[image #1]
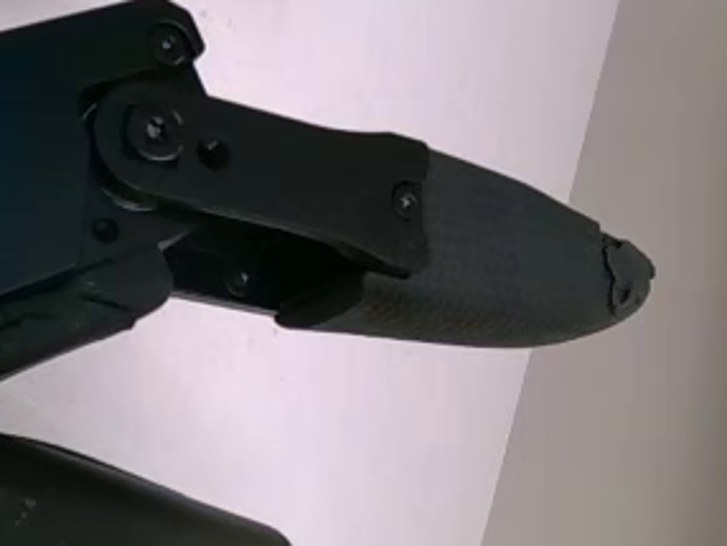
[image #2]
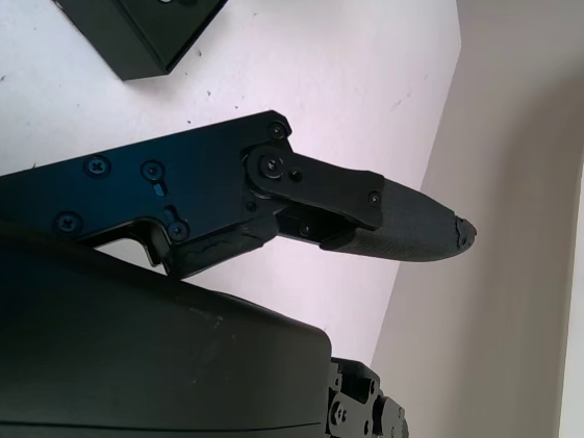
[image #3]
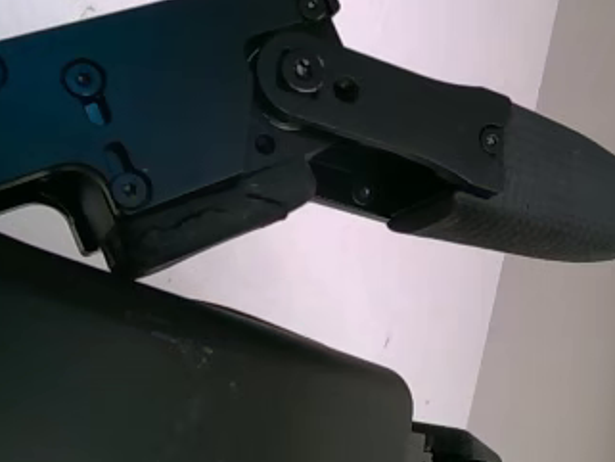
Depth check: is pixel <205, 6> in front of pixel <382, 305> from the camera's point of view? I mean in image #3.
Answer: yes
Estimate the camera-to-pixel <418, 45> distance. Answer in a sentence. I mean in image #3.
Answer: The depth of pixel <418, 45> is 52.4cm.
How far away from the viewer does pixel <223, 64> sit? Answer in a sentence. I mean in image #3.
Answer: From where the picture was taken, pixel <223, 64> is about 8.6cm away.
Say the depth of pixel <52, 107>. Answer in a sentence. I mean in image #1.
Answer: The distance from the camera to pixel <52, 107> is 8.2cm.
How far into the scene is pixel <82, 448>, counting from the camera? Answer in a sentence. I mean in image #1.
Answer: The distance between the lens and pixel <82, 448> is 29.9cm.
